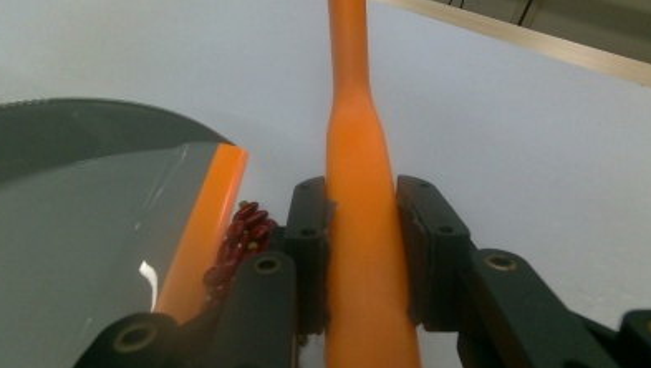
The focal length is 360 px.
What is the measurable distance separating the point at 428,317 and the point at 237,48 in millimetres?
270

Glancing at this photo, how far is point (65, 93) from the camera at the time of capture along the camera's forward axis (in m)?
0.24

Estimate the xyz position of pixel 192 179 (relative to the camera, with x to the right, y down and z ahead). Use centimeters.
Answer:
(-7.1, -0.2, 19.5)

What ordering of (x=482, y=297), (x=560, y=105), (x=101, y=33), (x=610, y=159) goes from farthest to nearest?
(x=101, y=33) > (x=560, y=105) > (x=610, y=159) > (x=482, y=297)

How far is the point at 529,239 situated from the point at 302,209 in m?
0.15

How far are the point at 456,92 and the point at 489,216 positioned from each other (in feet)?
0.38

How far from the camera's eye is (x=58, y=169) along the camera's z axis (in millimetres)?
194

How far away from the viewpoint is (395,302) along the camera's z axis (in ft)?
0.26

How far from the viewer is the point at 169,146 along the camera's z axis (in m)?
0.21

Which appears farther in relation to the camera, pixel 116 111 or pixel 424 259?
pixel 116 111

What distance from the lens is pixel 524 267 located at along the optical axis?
0.222 feet

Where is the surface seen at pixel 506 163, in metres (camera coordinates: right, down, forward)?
(0.112, -0.013, 0.221)

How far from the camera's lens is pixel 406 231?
92 millimetres

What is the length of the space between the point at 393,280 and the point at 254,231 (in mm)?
99

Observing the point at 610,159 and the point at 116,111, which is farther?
the point at 610,159

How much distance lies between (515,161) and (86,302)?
23.8cm

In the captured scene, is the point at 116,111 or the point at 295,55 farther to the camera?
the point at 295,55

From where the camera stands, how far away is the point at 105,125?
20.2 cm

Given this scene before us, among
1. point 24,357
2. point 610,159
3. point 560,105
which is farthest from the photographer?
point 560,105

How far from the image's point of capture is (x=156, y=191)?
0.19 metres

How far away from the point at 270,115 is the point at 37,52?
0.19 metres

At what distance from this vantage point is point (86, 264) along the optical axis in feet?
0.52

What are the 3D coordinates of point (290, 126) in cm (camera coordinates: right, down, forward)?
(-2.2, -3.6, 23.0)
